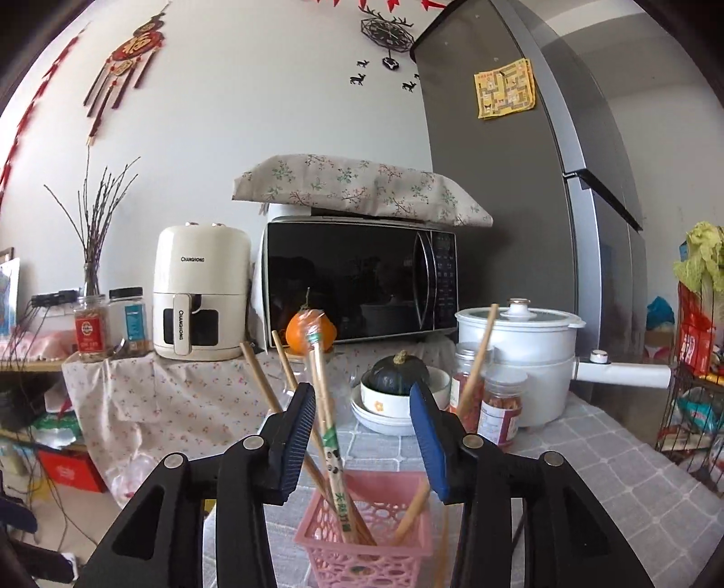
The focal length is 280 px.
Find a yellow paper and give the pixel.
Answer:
(505, 88)

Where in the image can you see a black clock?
(387, 32)

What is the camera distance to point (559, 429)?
34.7cm

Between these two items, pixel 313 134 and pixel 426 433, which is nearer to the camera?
pixel 426 433

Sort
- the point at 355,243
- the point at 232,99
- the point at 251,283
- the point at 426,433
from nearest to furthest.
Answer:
the point at 426,433
the point at 355,243
the point at 251,283
the point at 232,99

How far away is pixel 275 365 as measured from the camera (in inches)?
21.82

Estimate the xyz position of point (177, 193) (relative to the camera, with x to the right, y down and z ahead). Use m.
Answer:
(-0.577, -0.386, 0.655)

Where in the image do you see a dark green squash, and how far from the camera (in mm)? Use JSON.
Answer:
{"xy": [398, 372], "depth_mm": 423}

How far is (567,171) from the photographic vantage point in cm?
46.5

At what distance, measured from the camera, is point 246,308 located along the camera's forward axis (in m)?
0.594

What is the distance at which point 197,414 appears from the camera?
0.483m

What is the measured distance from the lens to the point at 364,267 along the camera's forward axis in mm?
569

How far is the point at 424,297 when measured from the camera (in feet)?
2.065

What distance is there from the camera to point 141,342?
47.4cm

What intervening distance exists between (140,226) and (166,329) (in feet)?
1.417

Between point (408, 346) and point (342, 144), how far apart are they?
28.41 inches

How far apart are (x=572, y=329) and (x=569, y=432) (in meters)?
0.167

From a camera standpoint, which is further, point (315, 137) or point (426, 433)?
point (315, 137)

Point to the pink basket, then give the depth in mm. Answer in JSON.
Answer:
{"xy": [384, 551], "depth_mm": 110}

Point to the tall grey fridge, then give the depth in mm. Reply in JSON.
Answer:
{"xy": [520, 180], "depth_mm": 609}

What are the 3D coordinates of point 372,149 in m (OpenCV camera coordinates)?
(0.029, -0.613, 0.880)

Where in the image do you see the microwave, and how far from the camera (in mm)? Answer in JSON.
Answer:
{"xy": [357, 282], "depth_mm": 569}

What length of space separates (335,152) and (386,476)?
0.954 meters
